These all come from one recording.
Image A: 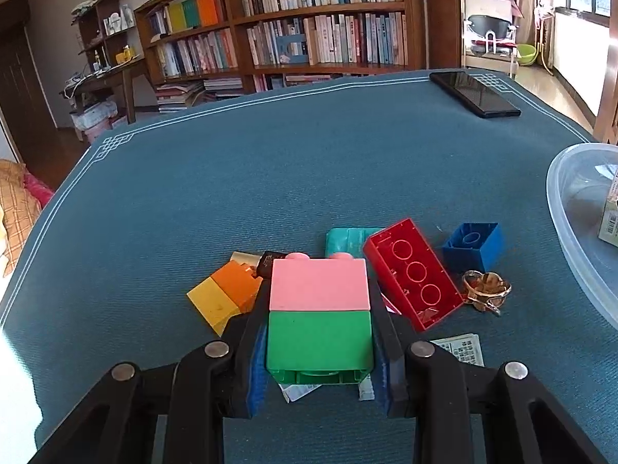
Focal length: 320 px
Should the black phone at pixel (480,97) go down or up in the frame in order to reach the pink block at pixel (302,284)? down
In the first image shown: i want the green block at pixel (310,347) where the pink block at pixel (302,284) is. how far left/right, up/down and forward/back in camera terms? 0.3 cm left, 1.6 cm up, 1.4 cm forward
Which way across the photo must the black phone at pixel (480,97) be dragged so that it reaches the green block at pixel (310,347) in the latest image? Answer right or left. left
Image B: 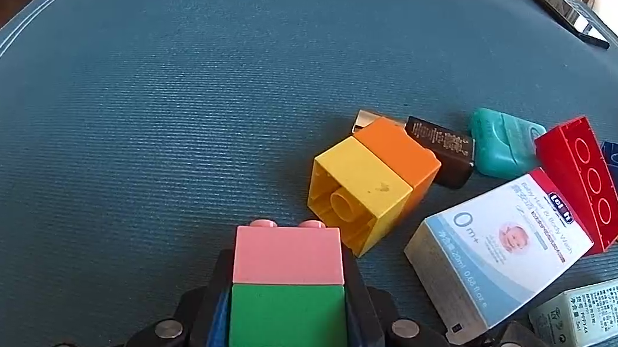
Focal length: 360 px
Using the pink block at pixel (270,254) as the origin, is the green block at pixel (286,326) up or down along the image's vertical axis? down
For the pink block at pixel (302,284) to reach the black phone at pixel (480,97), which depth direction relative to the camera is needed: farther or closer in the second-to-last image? farther
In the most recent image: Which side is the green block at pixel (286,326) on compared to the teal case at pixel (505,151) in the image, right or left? left
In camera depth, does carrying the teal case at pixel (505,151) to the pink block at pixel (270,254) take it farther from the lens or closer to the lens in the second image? closer
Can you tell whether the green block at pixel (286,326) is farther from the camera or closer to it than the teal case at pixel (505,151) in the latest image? closer
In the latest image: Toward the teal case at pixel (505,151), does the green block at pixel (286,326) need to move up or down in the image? up
